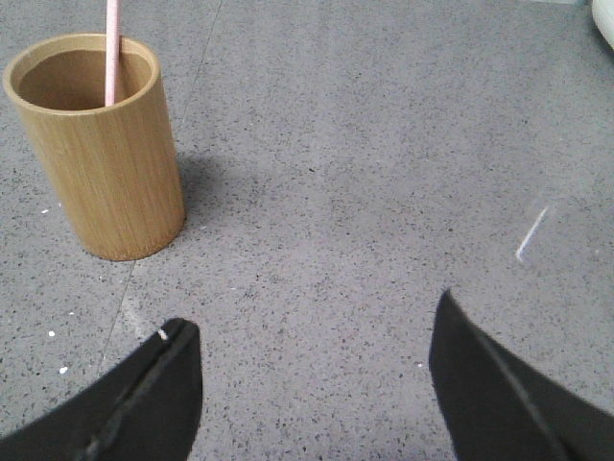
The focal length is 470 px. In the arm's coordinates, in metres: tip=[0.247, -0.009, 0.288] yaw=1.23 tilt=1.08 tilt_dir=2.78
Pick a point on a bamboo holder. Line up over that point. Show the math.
Bamboo holder: at (101, 143)
Where the gripper would land: below the image
Offset right in the image ≈ -0.111 m
Offset up in the image ≈ 0.148 m
Image right, in the arm's axes = (cos(yaw), sin(yaw)) = (cos(1.23), sin(1.23)) = (0.334, 0.942)
Image up, in the arm's axes = (-sin(yaw), cos(yaw)) = (-0.942, 0.334)
Move = offset right * image right + offset up * image up = -0.111 * (0.334, 0.942) + 0.148 * (-0.942, 0.334) = (-0.176, -0.055) m
Target = tip + move = (0.247, -0.009) + (-0.176, -0.055) = (0.071, -0.064) m
Length of the move = sqrt((-0.176)^2 + (-0.055)^2) = 0.184 m
Lined up already (within 0.02 m)? 0.184 >= 0.02, so no
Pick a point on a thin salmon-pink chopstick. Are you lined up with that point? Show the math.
Thin salmon-pink chopstick: at (110, 54)
Where the gripper would land: below the image
Offset right in the image ≈ -0.117 m
Offset up in the image ≈ 0.211 m
Image right, in the arm's axes = (cos(yaw), sin(yaw)) = (cos(1.23), sin(1.23)) = (0.334, 0.942)
Image up, in the arm's axes = (-sin(yaw), cos(yaw)) = (-0.942, 0.334)
Move = offset right * image right + offset up * image up = -0.117 * (0.334, 0.942) + 0.211 * (-0.942, 0.334) = (-0.238, -0.040) m
Target = tip + move = (0.247, -0.009) + (-0.238, -0.040) = (0.009, -0.049) m
Length of the move = sqrt((-0.238)^2 + (-0.040)^2) = 0.241 m
Lined up (within 0.02 m)? 0.241 >= 0.02, so no
